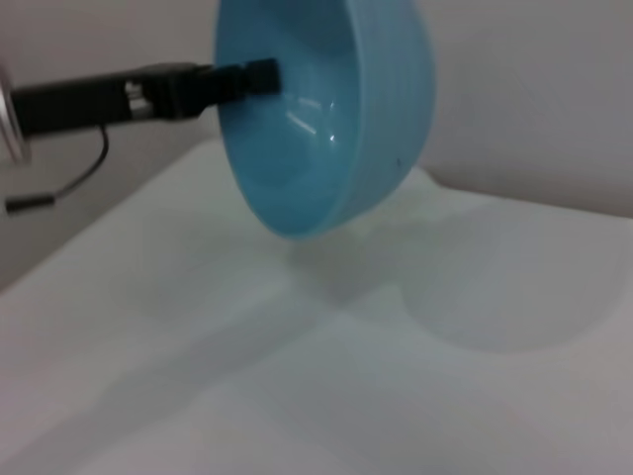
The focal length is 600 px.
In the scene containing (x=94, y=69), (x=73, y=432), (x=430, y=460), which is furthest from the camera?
(x=94, y=69)

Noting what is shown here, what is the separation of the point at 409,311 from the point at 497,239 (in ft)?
0.283

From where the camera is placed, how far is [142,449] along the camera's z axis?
42.7 cm

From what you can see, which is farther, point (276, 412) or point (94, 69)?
point (94, 69)

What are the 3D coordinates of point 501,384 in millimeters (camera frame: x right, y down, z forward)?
(105, 85, 353)

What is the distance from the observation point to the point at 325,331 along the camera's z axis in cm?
44.8

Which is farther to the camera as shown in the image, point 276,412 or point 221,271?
point 221,271

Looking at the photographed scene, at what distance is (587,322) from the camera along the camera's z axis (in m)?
0.360

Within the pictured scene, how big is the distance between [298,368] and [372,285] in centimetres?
8.9

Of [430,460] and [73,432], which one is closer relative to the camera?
[430,460]

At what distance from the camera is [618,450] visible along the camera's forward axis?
299 mm

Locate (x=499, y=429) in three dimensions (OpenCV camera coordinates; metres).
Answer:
(0.097, 0.105, 0.331)

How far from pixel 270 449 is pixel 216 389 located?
0.270 ft

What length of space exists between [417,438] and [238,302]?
0.226 meters

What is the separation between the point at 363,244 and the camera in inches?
20.24

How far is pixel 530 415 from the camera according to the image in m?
0.333

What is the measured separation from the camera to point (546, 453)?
31.2 cm

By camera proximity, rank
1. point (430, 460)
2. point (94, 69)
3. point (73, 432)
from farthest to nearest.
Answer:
point (94, 69) > point (73, 432) > point (430, 460)

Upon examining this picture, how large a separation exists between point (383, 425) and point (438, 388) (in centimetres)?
4.0

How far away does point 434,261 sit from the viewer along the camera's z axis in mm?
458

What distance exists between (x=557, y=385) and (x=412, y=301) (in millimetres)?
123

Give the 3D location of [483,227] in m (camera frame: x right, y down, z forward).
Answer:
(0.124, -0.009, 0.465)

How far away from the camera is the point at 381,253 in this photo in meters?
0.495
